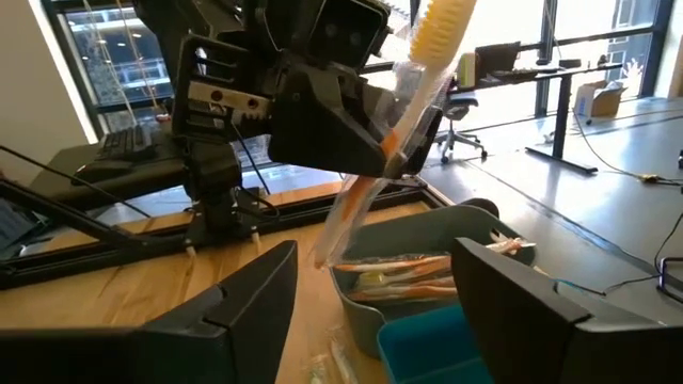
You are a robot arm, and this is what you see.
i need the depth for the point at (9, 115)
264.3 centimetres
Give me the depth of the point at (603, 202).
219.4 centimetres
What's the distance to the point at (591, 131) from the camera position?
344.7 centimetres
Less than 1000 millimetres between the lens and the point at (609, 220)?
no
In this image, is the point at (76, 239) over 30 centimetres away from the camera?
yes
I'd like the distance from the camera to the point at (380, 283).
39.7 centimetres
